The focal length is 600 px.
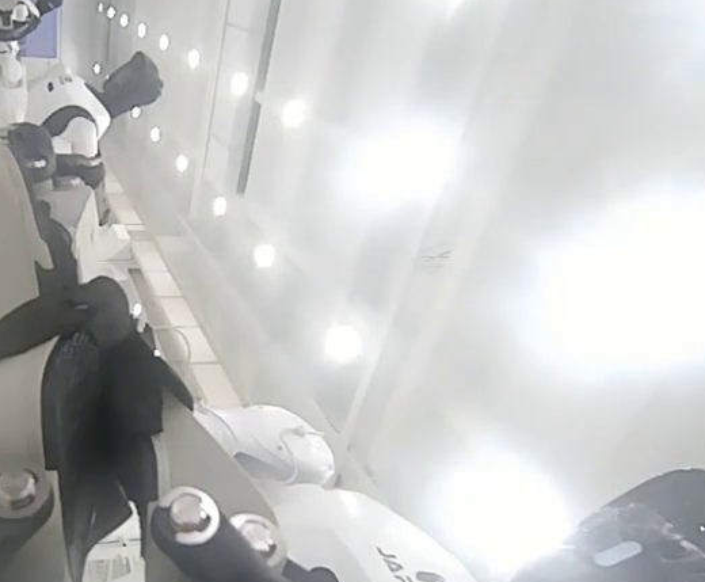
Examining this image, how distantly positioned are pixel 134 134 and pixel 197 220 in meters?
1.33

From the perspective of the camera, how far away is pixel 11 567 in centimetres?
7.1

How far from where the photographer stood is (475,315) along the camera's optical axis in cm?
493.6

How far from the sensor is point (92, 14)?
21.835 feet

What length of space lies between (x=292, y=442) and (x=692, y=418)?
374.9 centimetres

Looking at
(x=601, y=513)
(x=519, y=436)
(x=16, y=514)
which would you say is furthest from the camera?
(x=519, y=436)

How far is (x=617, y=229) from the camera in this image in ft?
14.18

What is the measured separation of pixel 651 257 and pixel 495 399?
1239mm

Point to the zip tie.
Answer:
[95, 387]

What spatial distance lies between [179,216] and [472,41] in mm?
3676

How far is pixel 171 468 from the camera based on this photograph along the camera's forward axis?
102mm

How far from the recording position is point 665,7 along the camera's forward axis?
4.26 m

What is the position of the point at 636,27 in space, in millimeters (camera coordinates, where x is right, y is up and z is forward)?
(1390, 1403, 4350)

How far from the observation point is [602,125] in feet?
14.53

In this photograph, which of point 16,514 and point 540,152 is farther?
point 540,152

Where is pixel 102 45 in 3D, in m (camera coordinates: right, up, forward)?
(-2.842, 2.871, 6.797)

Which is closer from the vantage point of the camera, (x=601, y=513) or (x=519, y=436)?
(x=601, y=513)

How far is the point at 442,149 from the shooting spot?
515.1 centimetres
